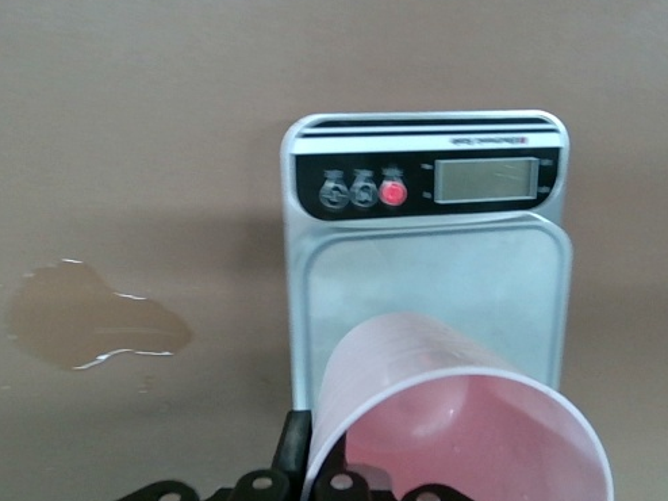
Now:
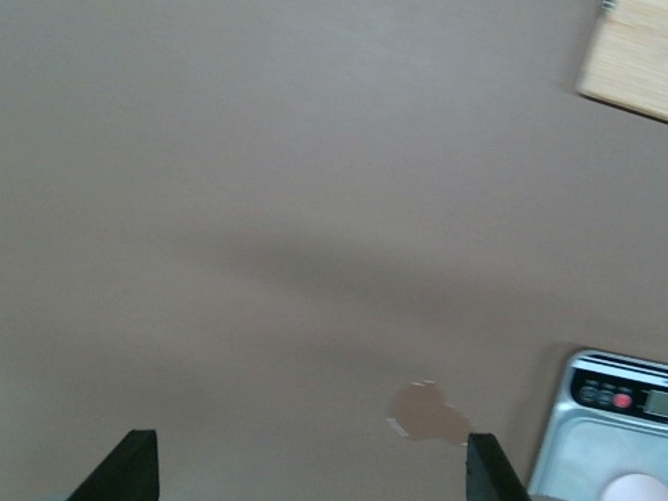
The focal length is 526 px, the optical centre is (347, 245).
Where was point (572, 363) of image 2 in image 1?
[288, 148]
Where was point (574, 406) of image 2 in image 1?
[314, 224]
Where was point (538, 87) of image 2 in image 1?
out of view
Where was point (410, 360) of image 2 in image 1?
[11, 229]
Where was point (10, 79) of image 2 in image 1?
out of view
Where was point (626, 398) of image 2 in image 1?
[398, 187]
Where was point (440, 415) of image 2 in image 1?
[109, 311]
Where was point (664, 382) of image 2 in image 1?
[452, 142]
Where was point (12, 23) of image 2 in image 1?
out of view
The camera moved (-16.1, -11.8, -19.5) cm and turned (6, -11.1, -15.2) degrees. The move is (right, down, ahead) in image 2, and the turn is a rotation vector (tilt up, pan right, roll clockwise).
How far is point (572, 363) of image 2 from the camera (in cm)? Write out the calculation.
In image 1: (288, 148)
Lens distortion: small
Without the rotation = (288, 148) rotated by (-6, 11.1, 15.2) degrees = (409, 205)
Disparity in x = 409 - 572 = -163 px
Pixels from centre = 409 - 347 = 62 px
Depth = (focal length · move right - pixels from centre · move ahead) / disparity = (526 · (-16.1) - 62 · (-19.5)) / (-163) = (-8468.6 - (-1209)) / (-163) = -7259.6 / (-163) = 44.5 cm
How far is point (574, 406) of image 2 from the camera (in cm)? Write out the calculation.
In image 1: (314, 224)
Lens distortion: small
Without the rotation = (314, 224) rotated by (-6, 11.1, 15.2) degrees = (415, 284)
Disparity in x = 415 - 574 = -159 px
Pixels from centre = 415 - 347 = 68 px
Depth = (focal length · move right - pixels from centre · move ahead) / disparity = (526 · (-16.1) - 68 · (-19.5)) / (-159) = (-8468.6 - (-1326)) / (-159) = -7142.6 / (-159) = 44.9 cm
